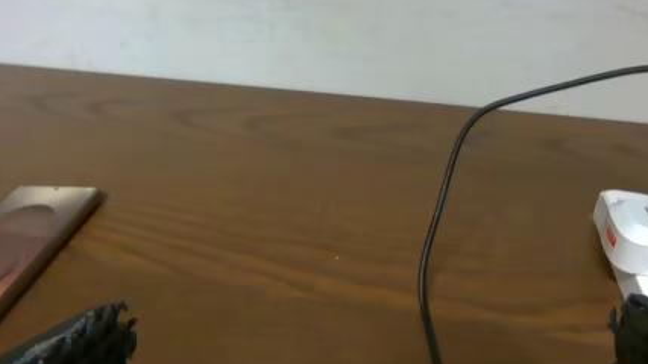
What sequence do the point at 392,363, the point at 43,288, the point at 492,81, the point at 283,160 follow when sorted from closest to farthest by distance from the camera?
the point at 392,363, the point at 43,288, the point at 283,160, the point at 492,81

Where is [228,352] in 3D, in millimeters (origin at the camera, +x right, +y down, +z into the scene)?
(-57, 103, 305)

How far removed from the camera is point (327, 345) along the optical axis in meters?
0.31

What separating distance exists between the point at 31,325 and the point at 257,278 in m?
0.14

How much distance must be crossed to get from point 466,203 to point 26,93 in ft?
1.91

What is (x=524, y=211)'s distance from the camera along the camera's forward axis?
41.6 cm

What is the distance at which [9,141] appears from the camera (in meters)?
0.55

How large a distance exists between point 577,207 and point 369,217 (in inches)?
7.24

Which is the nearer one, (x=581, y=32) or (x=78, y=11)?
(x=581, y=32)

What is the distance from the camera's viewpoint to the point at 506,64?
56.9 centimetres

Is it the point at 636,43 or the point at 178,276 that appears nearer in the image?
the point at 178,276

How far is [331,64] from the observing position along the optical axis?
0.62 metres

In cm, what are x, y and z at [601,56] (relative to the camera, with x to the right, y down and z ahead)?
(31.9, -14.3, 53.7)

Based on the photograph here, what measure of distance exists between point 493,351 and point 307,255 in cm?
15.0

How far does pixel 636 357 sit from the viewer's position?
79 mm

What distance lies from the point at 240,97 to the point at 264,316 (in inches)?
14.61

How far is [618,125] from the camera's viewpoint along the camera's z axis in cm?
55.1

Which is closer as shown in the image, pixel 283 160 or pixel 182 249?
pixel 182 249

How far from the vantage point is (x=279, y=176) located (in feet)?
1.55

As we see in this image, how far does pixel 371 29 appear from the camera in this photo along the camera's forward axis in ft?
1.92

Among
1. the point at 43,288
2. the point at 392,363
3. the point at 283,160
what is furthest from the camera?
the point at 283,160

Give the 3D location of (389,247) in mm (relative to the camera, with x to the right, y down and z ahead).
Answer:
(51, 51, 381)

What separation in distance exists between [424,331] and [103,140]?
0.41m
